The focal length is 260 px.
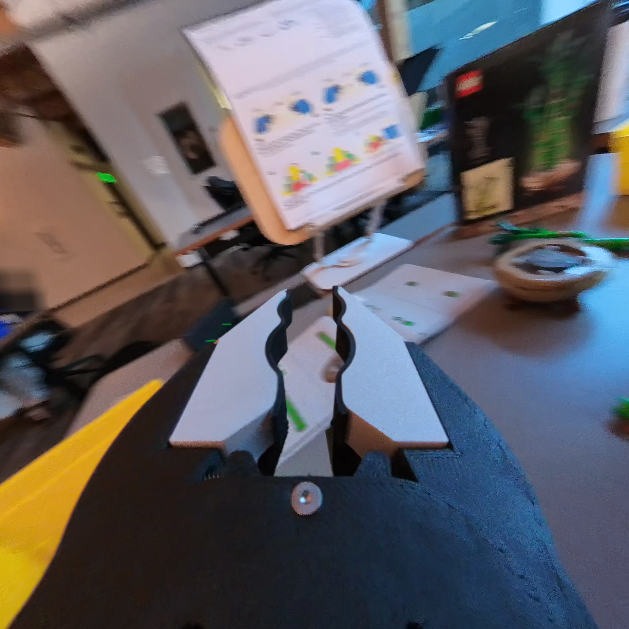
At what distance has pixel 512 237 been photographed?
0.40 m

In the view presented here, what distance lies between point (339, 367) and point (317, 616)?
1.066 ft

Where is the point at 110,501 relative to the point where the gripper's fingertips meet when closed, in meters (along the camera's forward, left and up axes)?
(-0.099, 0.041, -0.052)

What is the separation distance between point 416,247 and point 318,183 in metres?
0.24

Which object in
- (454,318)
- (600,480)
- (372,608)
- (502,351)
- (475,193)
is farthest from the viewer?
(475,193)

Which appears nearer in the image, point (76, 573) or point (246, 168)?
point (76, 573)

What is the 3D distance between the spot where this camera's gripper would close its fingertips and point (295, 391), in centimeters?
23.6

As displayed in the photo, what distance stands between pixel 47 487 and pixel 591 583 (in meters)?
0.47

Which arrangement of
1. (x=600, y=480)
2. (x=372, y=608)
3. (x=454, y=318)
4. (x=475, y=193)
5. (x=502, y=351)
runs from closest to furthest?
(x=372, y=608) → (x=600, y=480) → (x=502, y=351) → (x=454, y=318) → (x=475, y=193)

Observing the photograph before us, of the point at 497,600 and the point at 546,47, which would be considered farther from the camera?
the point at 546,47

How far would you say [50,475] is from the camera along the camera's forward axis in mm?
285

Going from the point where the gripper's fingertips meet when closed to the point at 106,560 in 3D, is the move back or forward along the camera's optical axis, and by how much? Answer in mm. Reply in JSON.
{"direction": "back", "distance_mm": 110}

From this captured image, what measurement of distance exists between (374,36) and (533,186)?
37.5 centimetres

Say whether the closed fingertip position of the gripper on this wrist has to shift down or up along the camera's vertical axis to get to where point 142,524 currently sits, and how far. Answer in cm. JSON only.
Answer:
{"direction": "down", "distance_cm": 5.2}

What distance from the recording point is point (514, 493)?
0.177 feet

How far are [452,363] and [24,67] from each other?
686.3cm

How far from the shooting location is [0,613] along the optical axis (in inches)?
9.05

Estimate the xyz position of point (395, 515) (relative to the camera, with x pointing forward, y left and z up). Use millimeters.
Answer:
(48, -15, -36)

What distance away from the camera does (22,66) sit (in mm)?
3912

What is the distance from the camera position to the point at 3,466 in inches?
69.96

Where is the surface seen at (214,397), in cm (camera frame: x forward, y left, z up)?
(7.5, 2.8, -2.4)

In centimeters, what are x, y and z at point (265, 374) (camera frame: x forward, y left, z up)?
(8.2, 1.5, -1.9)

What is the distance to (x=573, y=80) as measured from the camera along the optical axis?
0.37 m

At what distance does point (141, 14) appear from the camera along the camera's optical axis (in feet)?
10.04

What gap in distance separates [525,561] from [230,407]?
67mm

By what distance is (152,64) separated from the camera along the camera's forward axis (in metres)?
3.26

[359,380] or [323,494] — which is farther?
[359,380]
